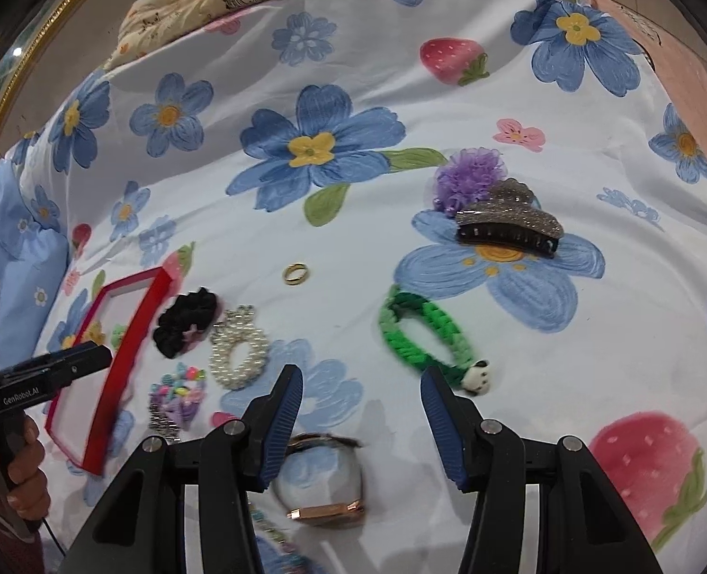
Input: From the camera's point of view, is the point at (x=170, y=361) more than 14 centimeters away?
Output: Yes.
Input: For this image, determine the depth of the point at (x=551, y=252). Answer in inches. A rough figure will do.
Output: Approx. 8 inches.
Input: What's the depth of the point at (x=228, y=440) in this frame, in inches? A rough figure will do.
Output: Approx. 3 inches.
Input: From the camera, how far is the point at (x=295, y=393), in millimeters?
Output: Approx. 104 millimeters.
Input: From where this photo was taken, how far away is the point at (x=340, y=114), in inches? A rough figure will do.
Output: Approx. 17 inches.
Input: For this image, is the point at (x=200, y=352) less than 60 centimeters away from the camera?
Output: Yes.
